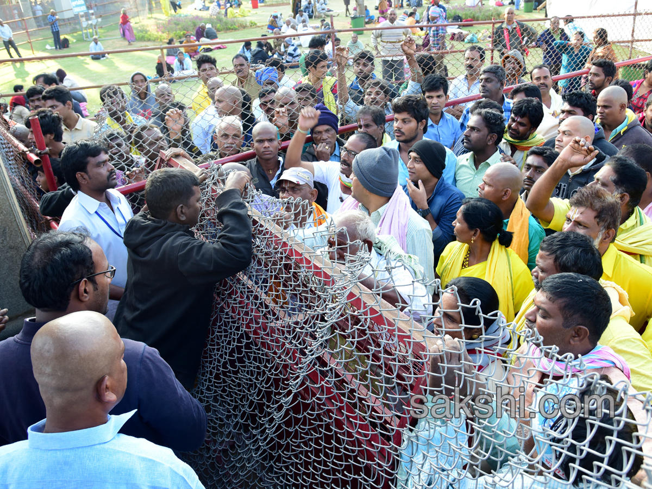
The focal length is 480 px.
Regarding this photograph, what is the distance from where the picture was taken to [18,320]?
13.8ft

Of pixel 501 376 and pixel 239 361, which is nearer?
pixel 501 376

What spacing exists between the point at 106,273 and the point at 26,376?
0.52 meters

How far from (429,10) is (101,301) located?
2052 cm

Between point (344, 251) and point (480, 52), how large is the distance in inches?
242

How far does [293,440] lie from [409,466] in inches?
29.3

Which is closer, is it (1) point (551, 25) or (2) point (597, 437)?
(2) point (597, 437)

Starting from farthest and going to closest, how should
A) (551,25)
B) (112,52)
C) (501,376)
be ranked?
(551,25)
(112,52)
(501,376)

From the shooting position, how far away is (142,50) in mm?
6742

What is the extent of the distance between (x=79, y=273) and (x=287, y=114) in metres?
3.62

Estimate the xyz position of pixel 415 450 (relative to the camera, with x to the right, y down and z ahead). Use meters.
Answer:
(0.31, 0.71, 1.64)

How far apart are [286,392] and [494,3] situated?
31.2 m

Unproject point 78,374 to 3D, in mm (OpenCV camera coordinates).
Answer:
(-727, 382, 1396)

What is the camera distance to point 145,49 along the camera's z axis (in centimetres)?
693

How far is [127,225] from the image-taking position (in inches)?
100.0

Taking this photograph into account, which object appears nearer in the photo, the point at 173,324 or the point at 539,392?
the point at 539,392

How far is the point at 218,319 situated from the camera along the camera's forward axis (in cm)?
273

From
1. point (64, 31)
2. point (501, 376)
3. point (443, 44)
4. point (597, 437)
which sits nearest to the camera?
point (597, 437)

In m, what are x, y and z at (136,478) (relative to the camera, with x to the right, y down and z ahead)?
(-0.53, 0.66, 1.33)

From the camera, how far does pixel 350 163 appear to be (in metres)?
3.95

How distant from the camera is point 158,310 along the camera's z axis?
251cm

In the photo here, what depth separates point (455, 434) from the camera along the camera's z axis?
148cm

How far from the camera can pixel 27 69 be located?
64.1 ft
